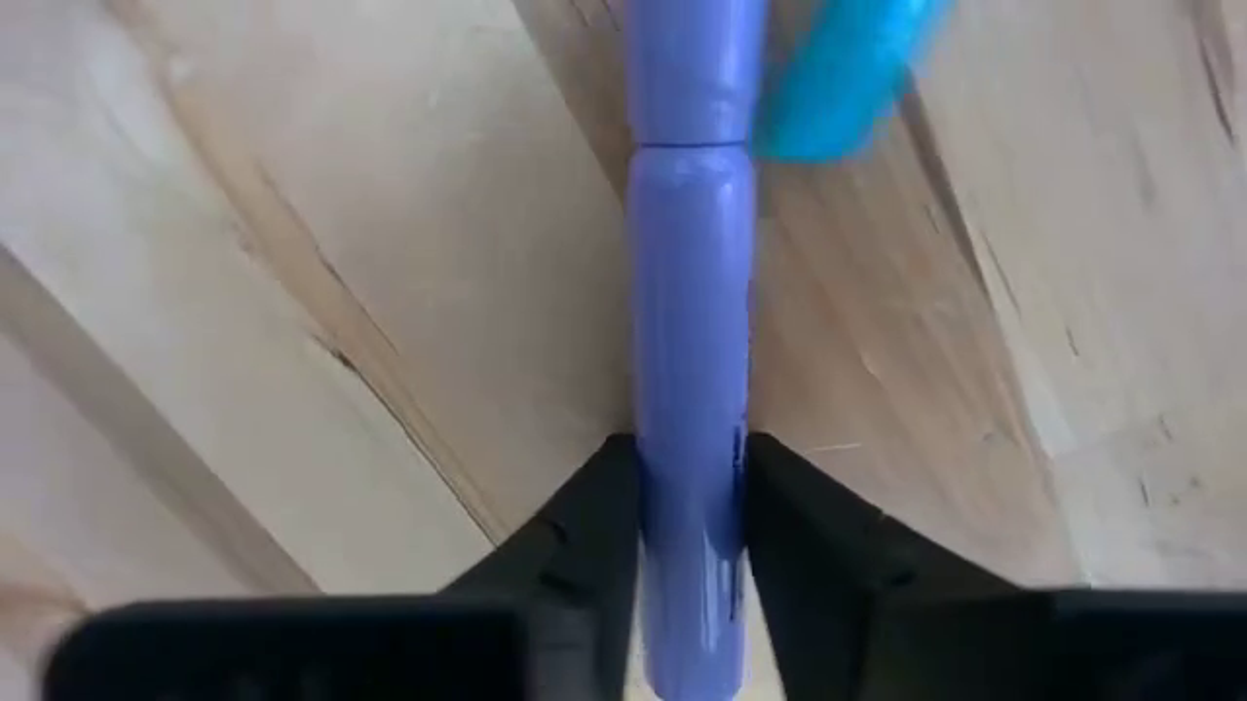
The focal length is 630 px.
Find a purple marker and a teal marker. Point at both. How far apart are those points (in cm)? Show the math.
Purple marker: at (686, 293), depth ~ 7.9 cm
Teal marker: at (838, 78), depth ~ 7.6 cm
Gap across the image ~ 3.1 cm
Depth gap = 7.9 - 7.6 = 0.3 cm
Distance = sqrt(gap across the image**2 + depth gap**2) = sqrt(3.1**2 + 0.3**2) = 3.1 cm
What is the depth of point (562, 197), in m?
0.09
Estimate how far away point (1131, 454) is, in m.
0.10
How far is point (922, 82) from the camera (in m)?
0.08
